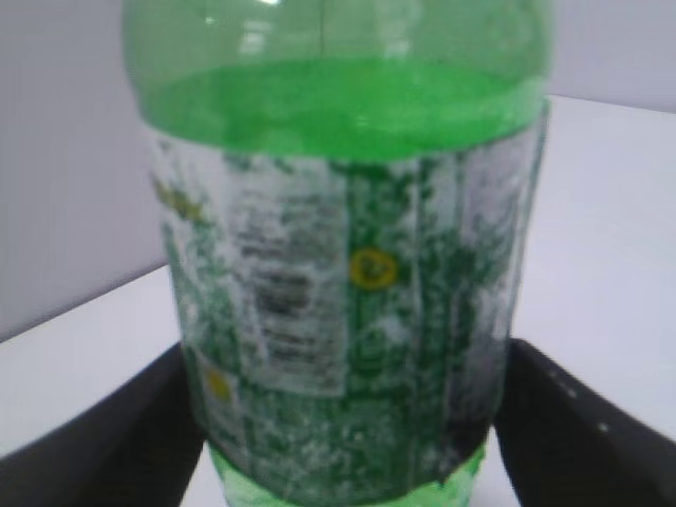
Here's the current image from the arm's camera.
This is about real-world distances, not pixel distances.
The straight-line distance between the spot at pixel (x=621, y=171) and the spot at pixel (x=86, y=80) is 45 cm.
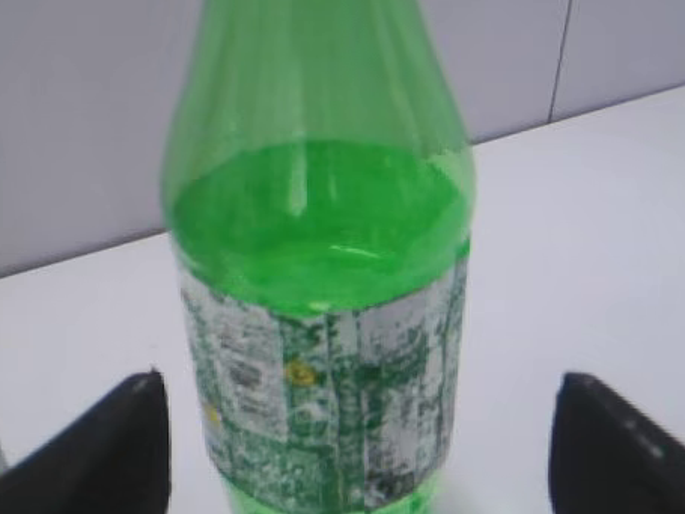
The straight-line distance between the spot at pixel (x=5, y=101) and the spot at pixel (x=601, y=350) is 31 cm.
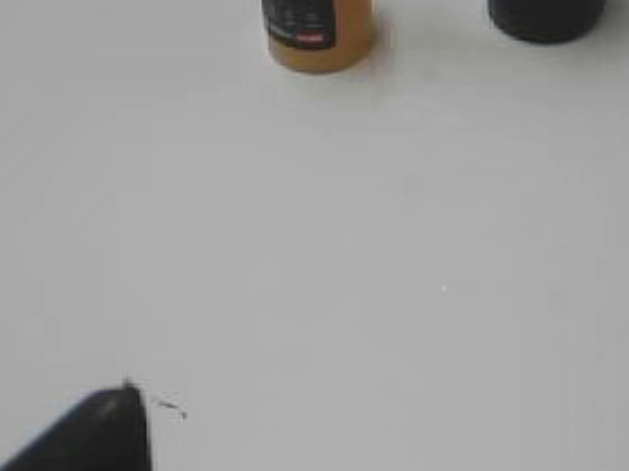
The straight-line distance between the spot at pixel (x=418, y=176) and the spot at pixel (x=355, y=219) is 4 cm.
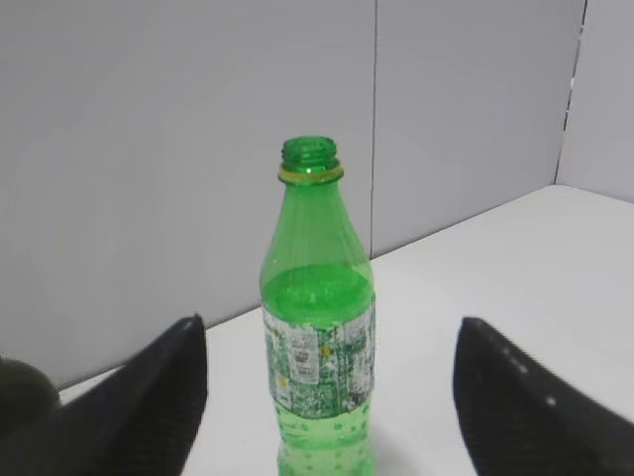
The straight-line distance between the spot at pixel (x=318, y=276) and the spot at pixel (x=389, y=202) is 40 cm.
